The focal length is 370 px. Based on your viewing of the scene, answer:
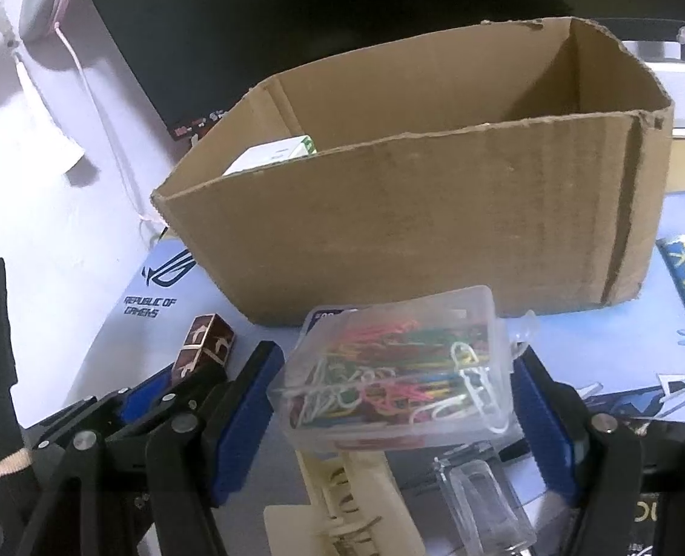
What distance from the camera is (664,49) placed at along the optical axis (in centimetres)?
16.3

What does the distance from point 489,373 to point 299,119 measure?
9.61 inches

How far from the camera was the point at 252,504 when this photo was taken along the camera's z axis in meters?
0.15

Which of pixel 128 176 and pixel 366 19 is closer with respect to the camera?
pixel 366 19

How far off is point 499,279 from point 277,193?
9.5 cm

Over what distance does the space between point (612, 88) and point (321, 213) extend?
15.7 cm

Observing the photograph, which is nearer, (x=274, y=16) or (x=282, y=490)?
(x=282, y=490)

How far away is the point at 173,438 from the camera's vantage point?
0.07 metres

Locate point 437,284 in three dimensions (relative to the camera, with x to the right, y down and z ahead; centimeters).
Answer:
(4.0, 0.3, 15.5)

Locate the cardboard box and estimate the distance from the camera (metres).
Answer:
(426, 210), 0.124 metres

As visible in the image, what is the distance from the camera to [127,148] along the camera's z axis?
378 millimetres

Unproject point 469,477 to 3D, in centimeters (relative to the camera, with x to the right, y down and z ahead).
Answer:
(3.9, 6.6, 10.4)

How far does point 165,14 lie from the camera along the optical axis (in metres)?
0.21

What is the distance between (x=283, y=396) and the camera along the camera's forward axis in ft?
0.34

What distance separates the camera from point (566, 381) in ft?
0.44

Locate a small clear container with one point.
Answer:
(486, 507)

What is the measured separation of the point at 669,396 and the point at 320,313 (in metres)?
0.17

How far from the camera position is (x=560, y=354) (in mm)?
144

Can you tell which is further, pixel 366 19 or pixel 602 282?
pixel 366 19
